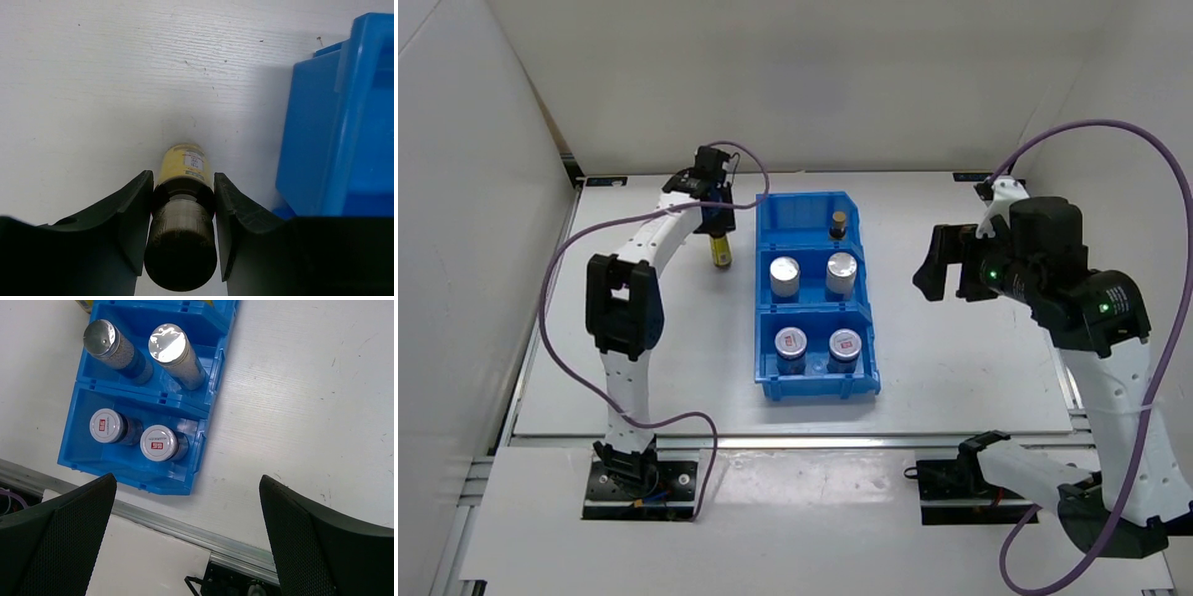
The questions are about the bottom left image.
Checking alignment with the metal rail seen at (185, 531): does the arm go left or right? Tell me briefly.
=> Confirmed: left.
Would the metal rail seen at (185, 531) remain out ahead of the end effector after it moves 0.05 metres forward? (Y/N)
=> Y.
